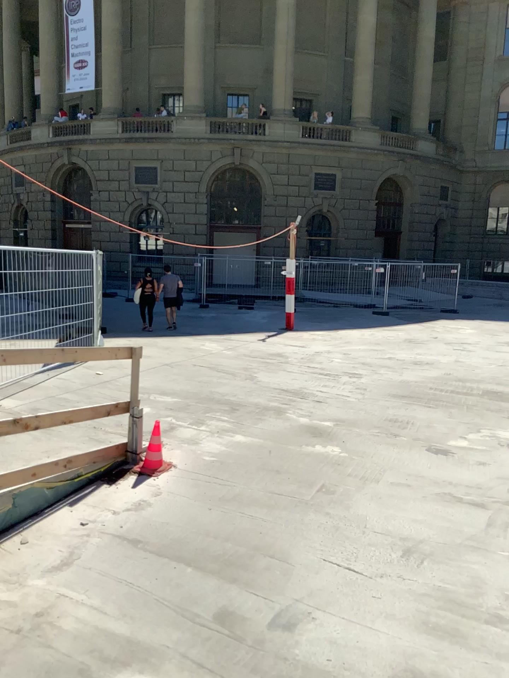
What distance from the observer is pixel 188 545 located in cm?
407

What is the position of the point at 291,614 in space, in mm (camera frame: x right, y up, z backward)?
(214, -1653, -3350)

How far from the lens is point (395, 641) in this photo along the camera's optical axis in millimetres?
3152

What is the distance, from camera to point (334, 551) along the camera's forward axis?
13.2ft

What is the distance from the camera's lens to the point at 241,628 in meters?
3.22

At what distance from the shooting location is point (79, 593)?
3.57m

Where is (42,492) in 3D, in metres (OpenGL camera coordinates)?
(-1.73, -1.26, -4.57)

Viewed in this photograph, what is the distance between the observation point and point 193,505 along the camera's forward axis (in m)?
4.64

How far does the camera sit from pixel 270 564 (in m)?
3.86

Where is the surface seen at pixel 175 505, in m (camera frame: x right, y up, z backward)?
(-0.67, -1.40, -4.65)

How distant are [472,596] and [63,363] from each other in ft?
11.1

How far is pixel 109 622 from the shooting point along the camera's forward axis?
3.28 metres

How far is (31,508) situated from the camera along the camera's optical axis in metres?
4.48

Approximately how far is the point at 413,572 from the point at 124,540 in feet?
6.82
